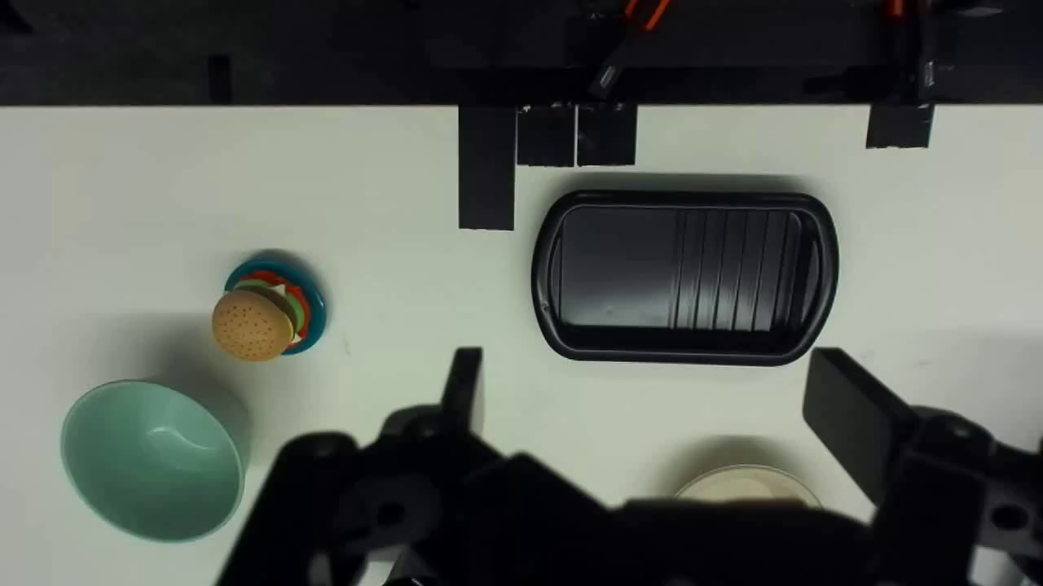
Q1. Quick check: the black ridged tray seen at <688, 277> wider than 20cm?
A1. nope

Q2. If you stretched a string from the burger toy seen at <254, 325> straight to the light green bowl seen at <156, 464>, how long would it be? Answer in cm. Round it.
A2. 22

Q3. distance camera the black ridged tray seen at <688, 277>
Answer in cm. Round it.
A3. 54

